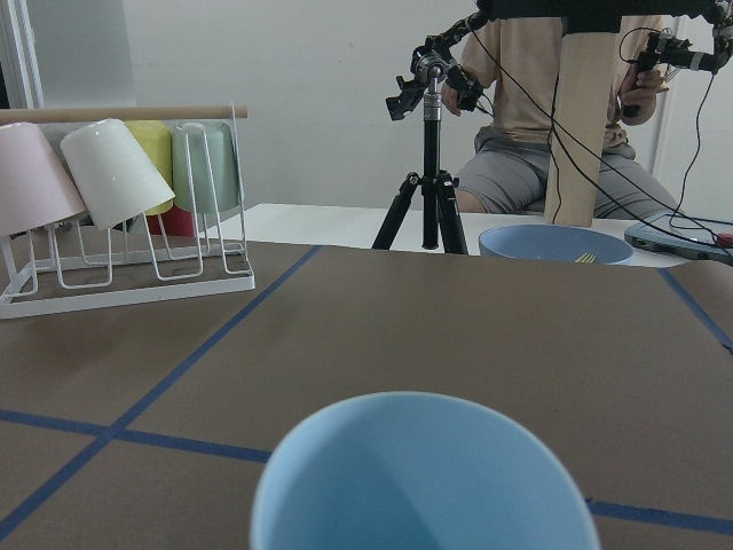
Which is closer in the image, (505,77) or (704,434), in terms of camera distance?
(704,434)

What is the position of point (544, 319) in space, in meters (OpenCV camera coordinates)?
(0.156, 0.036, 0.467)

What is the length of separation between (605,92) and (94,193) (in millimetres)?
997

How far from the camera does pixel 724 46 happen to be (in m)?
1.107

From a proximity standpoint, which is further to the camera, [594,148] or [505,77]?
[505,77]

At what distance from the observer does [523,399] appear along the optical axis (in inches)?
13.76

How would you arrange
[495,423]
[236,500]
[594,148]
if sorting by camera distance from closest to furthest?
[495,423] → [236,500] → [594,148]

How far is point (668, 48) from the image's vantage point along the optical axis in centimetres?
120.4

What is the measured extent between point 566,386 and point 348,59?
229.0 centimetres

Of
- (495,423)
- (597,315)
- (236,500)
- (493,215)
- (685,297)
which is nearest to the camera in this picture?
(495,423)

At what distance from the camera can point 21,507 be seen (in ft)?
0.856

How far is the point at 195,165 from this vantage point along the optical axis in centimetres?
52.3

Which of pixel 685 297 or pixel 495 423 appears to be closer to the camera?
pixel 495 423

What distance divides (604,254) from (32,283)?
2.294ft

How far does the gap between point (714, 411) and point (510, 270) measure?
27.5cm

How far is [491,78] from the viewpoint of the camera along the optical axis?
5.469 feet

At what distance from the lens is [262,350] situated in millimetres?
416

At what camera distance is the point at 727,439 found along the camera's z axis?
0.309 m

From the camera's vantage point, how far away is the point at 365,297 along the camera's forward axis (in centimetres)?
51.7

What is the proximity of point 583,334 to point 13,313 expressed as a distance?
493 mm

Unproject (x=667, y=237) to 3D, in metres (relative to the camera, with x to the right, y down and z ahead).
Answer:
(0.549, -0.074, 0.973)

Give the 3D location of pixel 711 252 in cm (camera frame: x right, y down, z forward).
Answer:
(59.4, -4.4, 91.4)

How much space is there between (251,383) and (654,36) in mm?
1298
